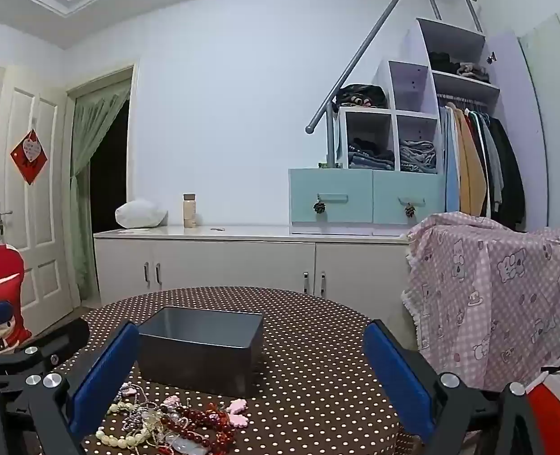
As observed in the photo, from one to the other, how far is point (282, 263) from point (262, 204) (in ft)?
1.78

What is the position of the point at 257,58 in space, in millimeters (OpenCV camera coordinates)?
(-117, -1070, 1526)

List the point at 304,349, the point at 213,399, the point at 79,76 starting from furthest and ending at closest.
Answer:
the point at 79,76 → the point at 304,349 → the point at 213,399

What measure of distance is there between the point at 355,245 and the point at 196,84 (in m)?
1.40

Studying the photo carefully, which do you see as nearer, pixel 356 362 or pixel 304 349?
pixel 356 362

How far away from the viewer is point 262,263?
1159 millimetres

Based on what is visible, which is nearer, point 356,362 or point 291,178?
point 356,362

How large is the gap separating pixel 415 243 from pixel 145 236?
1.22m

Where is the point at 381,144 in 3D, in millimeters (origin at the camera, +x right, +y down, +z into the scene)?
(537, -437, 1357)

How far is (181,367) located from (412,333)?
3.738 feet

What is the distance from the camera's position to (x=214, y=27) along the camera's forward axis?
5.042ft

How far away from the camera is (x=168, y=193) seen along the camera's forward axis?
1677 millimetres

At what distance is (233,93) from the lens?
156.5 centimetres

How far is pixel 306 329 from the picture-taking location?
0.44m

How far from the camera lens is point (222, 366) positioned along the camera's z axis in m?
0.26

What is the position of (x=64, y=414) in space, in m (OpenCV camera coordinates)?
(-0.056, 0.049, 0.044)

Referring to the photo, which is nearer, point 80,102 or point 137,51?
point 137,51

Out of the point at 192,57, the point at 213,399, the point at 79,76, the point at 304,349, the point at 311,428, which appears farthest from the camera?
the point at 79,76

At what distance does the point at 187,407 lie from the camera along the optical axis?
0.764 ft

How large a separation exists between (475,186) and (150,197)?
1869mm

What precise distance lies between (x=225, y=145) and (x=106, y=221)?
147.1 cm

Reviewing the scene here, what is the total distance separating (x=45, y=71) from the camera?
142.3cm

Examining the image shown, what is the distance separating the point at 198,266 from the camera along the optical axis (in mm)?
1195
